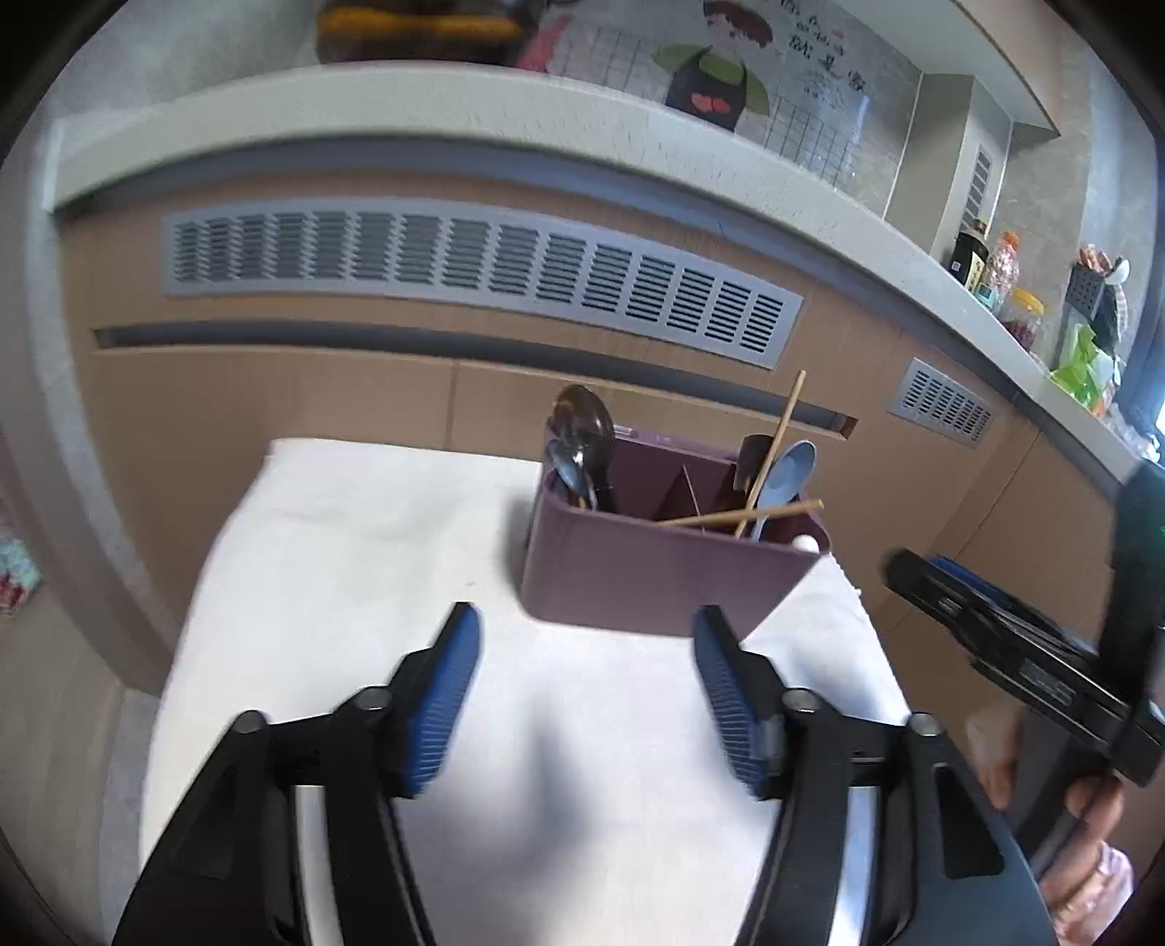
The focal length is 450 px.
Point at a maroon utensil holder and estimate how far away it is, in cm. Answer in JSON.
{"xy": [596, 570], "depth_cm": 25.1}
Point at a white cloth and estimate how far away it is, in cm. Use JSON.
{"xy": [584, 809], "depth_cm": 19.3}
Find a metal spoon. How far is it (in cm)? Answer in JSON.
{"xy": [580, 418], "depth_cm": 25.4}
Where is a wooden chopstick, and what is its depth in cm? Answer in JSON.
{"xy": [786, 415], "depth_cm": 28.2}
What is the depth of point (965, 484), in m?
0.576
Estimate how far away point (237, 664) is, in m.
0.192
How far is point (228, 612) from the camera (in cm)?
21.4
